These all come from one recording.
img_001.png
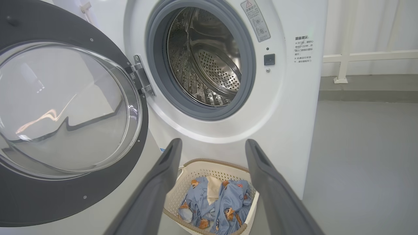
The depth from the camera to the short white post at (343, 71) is ninety-eight centimetres.
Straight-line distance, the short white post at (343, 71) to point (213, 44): eighty-six centimetres.
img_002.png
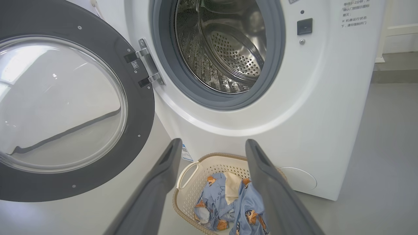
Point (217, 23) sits sixty-five centimetres from the camera.
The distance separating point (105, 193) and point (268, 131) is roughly seventy-nine centimetres.
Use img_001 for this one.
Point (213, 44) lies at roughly seventy-two centimetres from the camera.
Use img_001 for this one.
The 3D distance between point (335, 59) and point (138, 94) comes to one hundred fifteen centimetres.
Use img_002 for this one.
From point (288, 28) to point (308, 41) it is four centimetres.
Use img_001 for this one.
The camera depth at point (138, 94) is fifty-two centimetres.
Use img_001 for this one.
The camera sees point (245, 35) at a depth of thirty-three centimetres.
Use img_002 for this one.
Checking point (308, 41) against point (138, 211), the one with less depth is point (138, 211).
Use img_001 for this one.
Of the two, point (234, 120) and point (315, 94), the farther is point (234, 120).
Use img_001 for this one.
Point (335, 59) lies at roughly ninety-six centimetres from the camera.
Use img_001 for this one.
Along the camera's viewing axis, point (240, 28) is thirty-three centimetres out.
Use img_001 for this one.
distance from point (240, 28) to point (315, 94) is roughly twenty centimetres
